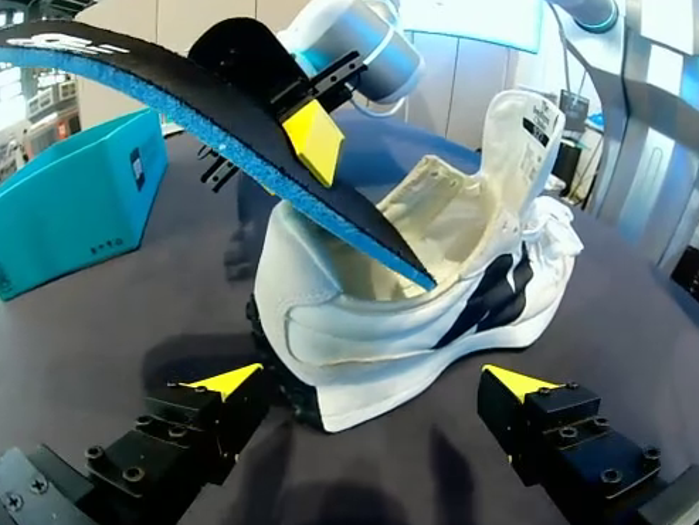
1. If I drew a straight line from the spot at column 287, row 441 to the spot at column 427, row 39, how long would it be?
(a) 2583 millimeters
(b) 1207 millimeters
a
2. What's the camera's distance to the spot at column 542, row 125?
(a) 308 millimeters
(b) 65 millimeters
(c) 673 millimeters
(d) 141 millimeters
d
3. Where along the depth axis is the spot at column 573, row 254, counting from the camera?
(a) 589 millimeters
(b) 104 millimeters
(c) 185 millimeters
(d) 331 millimeters
c
